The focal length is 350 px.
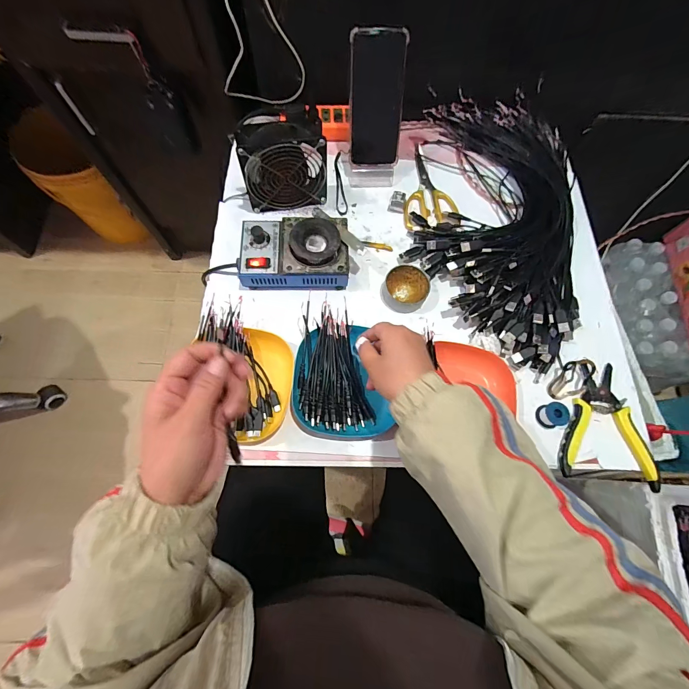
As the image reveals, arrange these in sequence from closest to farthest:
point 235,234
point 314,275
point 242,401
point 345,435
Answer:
point 242,401, point 345,435, point 314,275, point 235,234

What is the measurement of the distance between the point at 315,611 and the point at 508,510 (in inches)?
6.86

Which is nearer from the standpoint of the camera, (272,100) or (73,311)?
(272,100)

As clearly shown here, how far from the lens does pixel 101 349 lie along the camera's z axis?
0.987 meters

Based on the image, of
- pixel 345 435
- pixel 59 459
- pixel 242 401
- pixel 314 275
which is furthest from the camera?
pixel 59 459

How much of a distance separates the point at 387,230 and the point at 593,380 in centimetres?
36.3

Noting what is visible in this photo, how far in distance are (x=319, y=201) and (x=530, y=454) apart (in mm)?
456

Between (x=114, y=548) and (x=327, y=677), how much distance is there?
16.3 centimetres

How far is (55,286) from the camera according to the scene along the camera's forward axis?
1003mm

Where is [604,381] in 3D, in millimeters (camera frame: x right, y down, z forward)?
(356, 51, 474)

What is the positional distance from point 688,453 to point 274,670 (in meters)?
0.913

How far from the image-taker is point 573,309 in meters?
0.503

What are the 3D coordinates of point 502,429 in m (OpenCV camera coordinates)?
(0.150, 0.081, 0.329)

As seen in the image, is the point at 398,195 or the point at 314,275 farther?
the point at 398,195

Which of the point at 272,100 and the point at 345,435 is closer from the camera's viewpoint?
the point at 345,435

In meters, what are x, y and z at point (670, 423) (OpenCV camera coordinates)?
(0.692, 0.167, 0.736)

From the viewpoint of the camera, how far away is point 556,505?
0.969 feet

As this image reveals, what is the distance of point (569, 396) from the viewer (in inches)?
18.17

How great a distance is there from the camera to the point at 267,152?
1.505 ft

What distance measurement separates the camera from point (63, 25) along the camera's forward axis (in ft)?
1.582

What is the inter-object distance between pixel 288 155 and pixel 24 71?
1.642 ft

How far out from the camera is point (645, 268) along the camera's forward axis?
0.901 m

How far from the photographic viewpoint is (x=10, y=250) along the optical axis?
106.4 cm
